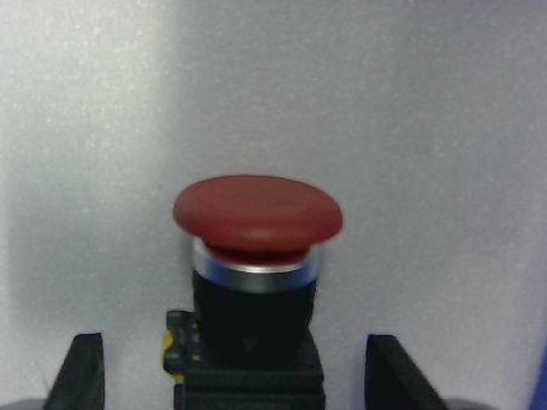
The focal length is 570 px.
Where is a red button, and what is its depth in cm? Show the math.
Pixel: (250, 215)
Opposite edges: (173, 216), (341, 216)
Size in the image = 341 − 173 = 168 px
Actual size ≈ 3.8 cm
Depth = focal length × actual size / size in the image = 570 × 3.8 / 168 = 12.9 cm
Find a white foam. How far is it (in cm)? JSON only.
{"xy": [127, 53], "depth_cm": 14.5}
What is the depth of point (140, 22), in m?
0.144
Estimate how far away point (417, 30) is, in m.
0.145
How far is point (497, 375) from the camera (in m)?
0.163
